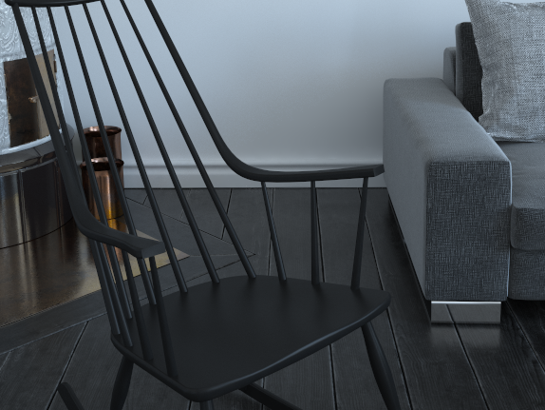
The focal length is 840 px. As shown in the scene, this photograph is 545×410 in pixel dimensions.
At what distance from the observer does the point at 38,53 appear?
9.50ft

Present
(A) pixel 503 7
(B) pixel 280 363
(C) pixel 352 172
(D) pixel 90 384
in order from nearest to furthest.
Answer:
(B) pixel 280 363 < (C) pixel 352 172 < (D) pixel 90 384 < (A) pixel 503 7

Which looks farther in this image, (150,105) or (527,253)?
(150,105)

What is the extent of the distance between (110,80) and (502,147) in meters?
1.37

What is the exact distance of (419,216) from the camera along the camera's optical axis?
96.1 inches

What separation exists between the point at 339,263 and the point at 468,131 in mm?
633

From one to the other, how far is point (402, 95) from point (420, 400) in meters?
1.18

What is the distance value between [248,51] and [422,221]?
1269mm

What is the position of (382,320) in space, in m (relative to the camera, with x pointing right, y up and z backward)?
(0.30, -0.32, -2.49)

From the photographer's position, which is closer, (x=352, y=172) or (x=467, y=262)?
(x=352, y=172)

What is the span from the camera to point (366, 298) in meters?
1.75

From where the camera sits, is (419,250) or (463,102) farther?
(463,102)

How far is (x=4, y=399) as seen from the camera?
83.0 inches

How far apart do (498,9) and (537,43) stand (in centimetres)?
17

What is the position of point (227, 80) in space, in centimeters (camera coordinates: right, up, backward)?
(-18, 50, -338)

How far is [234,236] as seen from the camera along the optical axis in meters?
1.96

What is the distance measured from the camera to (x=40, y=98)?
67.5 inches

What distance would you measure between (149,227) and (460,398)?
1385mm

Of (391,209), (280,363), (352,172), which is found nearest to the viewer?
(280,363)

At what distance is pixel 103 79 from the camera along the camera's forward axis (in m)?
3.39

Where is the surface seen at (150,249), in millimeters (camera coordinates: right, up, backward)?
(-197, -72, -1365)

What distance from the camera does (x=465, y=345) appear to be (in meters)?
2.36

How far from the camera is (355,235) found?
305 cm
